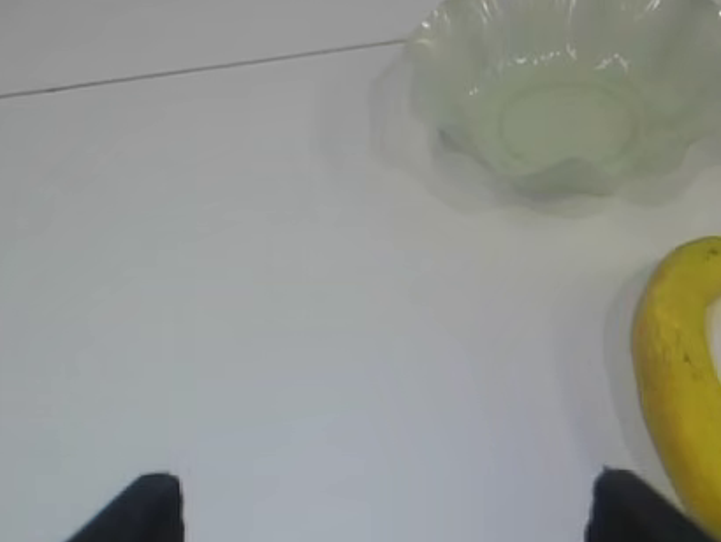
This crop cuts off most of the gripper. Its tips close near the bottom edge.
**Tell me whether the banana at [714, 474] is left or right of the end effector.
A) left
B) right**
B

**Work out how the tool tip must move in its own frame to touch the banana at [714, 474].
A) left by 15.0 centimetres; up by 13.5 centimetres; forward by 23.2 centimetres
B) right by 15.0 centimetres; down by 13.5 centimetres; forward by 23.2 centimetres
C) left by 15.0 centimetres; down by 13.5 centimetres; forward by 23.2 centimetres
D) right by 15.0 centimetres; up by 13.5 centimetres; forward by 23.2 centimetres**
B

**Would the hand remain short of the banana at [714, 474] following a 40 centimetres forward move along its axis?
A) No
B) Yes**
A

